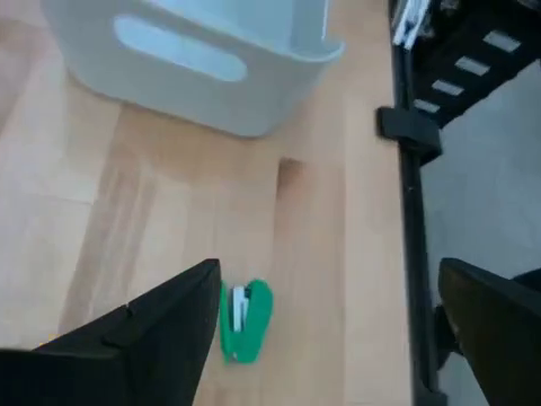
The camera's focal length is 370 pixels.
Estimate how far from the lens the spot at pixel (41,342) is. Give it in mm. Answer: 156 mm.
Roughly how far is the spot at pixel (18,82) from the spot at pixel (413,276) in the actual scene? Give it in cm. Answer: 24.0 cm.
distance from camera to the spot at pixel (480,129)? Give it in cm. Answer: 139.2 cm.
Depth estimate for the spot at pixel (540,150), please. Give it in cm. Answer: 146.5 cm.
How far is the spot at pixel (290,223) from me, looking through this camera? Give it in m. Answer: 0.208 m.
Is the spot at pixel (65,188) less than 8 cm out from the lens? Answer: Nope.
